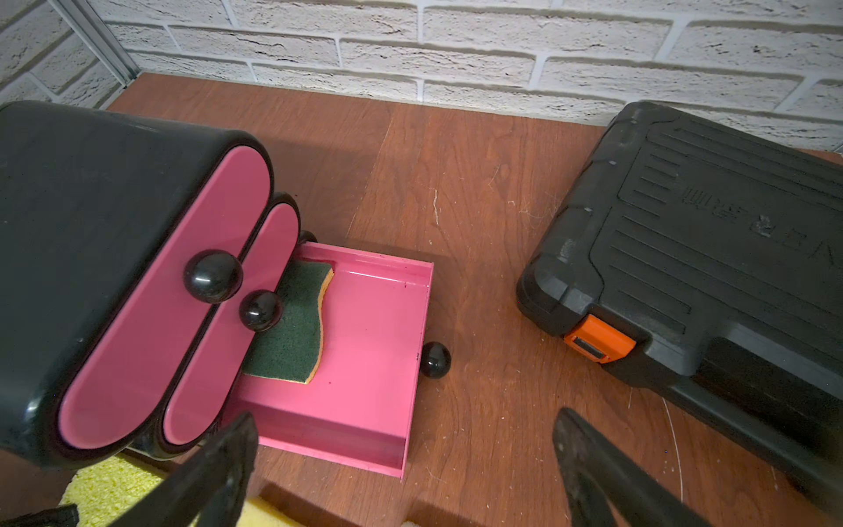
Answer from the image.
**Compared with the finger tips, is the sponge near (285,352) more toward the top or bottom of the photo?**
top

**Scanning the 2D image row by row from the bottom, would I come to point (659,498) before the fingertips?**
yes

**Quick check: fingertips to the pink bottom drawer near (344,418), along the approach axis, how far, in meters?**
0.119

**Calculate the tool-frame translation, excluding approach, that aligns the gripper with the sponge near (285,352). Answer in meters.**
left 0.114 / down 0.106

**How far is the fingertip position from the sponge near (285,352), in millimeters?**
213

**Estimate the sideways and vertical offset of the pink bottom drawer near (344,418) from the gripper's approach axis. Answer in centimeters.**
left 5.9 / down 15.5

